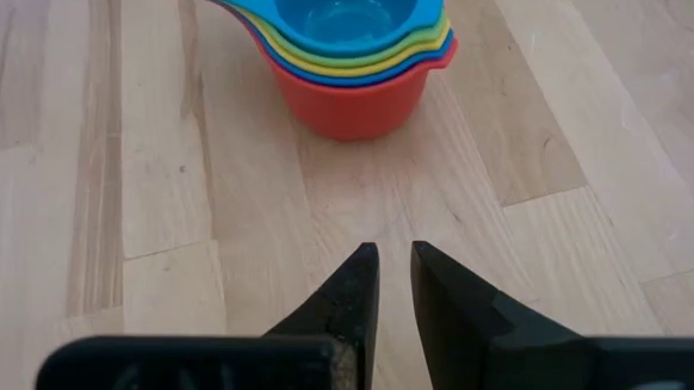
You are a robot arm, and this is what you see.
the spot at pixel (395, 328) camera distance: 172 mm.
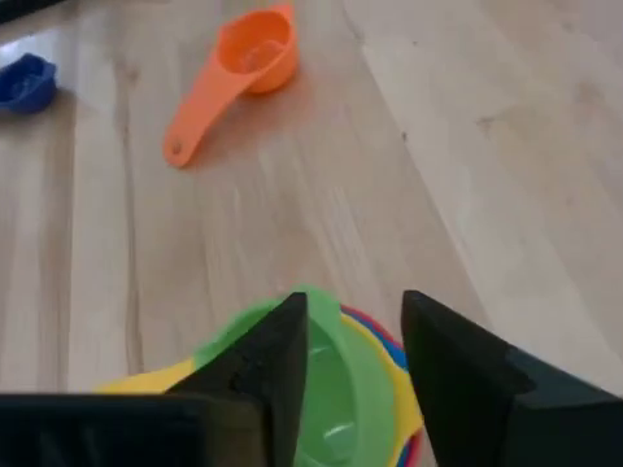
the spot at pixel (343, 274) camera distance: 237 mm.
